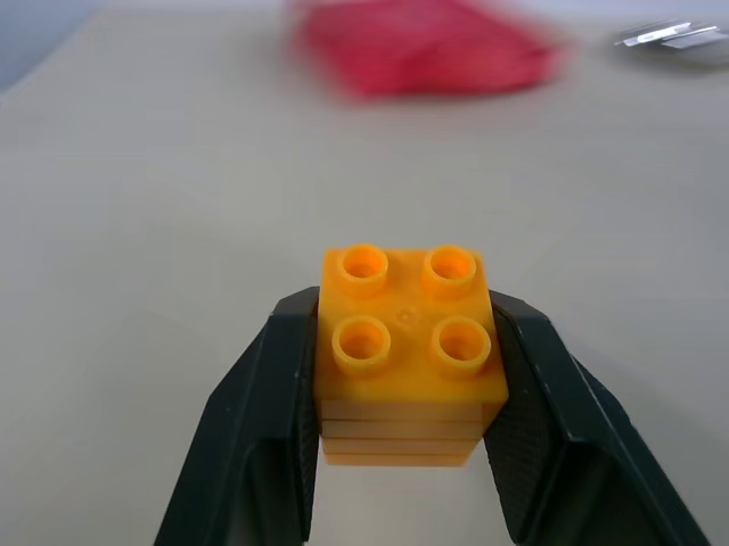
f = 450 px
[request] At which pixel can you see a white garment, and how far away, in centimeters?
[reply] I don't see the white garment anywhere in the frame.
